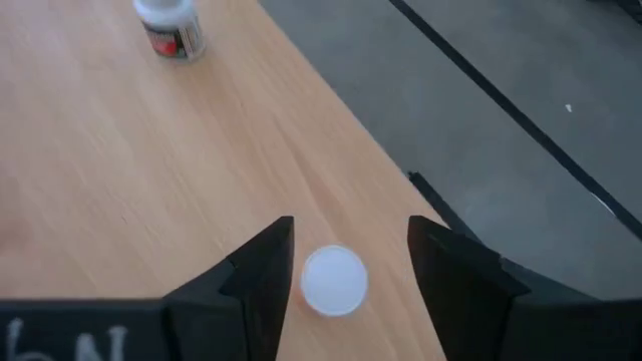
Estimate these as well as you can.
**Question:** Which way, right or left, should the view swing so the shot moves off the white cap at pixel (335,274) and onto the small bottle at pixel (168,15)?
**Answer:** Left

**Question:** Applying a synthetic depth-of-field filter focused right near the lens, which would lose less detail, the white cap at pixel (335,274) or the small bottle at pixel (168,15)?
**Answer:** The white cap

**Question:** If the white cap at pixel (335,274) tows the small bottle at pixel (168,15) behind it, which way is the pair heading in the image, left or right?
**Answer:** Right

